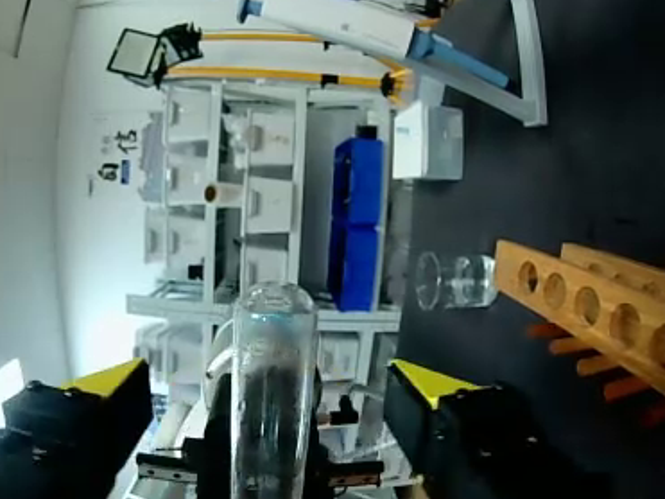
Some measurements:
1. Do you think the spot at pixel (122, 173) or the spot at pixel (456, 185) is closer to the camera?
spot at pixel (456, 185)
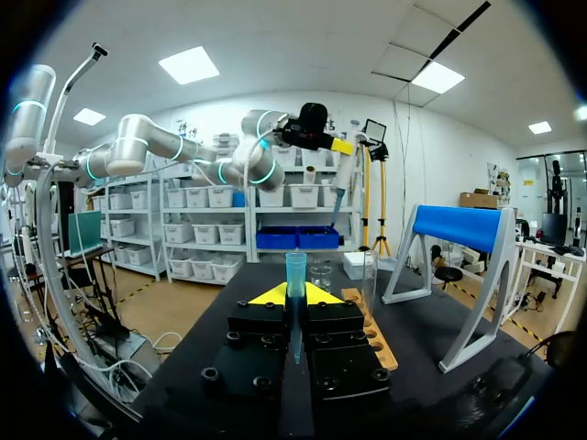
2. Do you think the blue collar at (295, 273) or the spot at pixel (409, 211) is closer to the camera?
blue collar at (295, 273)
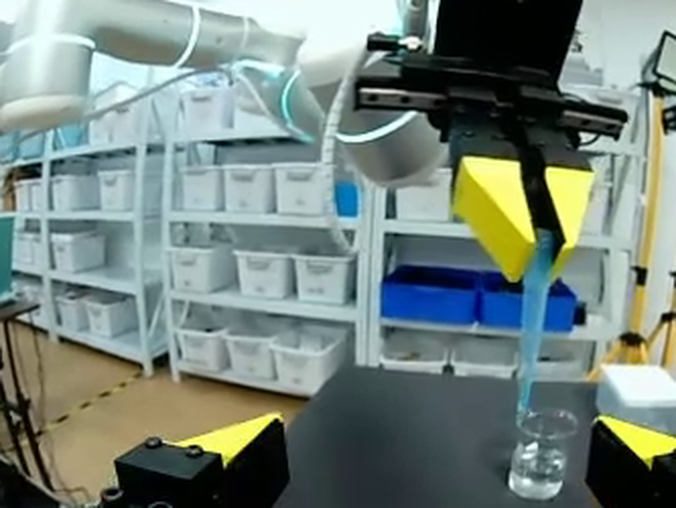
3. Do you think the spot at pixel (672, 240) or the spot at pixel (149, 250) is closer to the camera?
spot at pixel (672, 240)
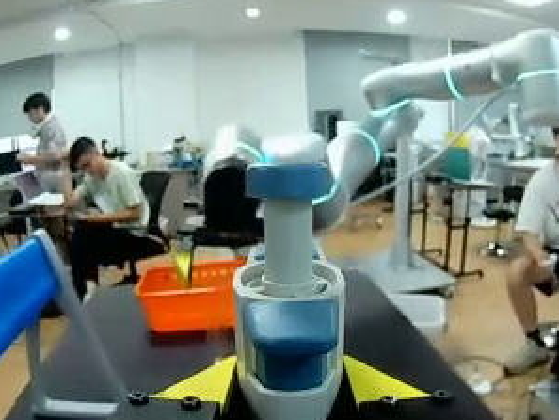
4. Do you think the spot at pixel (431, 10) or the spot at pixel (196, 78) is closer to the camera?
spot at pixel (431, 10)
